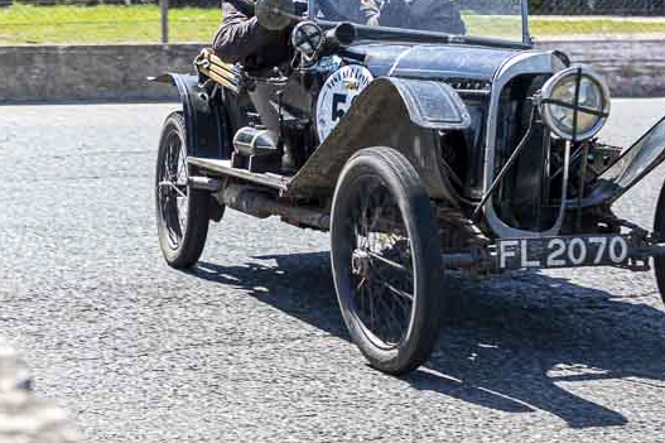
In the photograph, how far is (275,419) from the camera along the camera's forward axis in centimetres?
420

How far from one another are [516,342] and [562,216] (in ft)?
1.68

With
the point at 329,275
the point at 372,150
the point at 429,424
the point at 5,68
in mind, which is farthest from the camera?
the point at 5,68

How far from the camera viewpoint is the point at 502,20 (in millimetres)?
6596

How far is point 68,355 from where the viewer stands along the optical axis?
500cm

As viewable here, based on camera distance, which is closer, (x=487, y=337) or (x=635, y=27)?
(x=487, y=337)

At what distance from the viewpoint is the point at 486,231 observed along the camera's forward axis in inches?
201

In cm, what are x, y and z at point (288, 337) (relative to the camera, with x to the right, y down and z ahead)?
(-17, 45, 536)

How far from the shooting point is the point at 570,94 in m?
4.92

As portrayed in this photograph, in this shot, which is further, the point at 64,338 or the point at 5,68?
the point at 5,68

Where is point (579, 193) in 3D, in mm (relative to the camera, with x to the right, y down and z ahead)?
(939, -105, 5250)

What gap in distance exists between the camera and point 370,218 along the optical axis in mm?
5015

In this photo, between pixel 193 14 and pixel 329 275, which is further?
pixel 193 14

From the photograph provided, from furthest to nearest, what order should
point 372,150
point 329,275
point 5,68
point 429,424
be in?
point 5,68 > point 329,275 > point 372,150 > point 429,424

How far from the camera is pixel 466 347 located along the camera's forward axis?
5174 millimetres

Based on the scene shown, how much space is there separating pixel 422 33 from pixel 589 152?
116cm

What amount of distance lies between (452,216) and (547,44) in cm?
1157

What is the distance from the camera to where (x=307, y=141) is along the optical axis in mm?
6169

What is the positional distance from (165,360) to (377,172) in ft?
3.30

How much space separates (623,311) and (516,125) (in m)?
1.08

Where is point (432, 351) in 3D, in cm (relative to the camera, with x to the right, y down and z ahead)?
(33, 43, 462)

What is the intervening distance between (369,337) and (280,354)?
0.38 meters

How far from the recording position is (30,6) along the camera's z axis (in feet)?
54.8
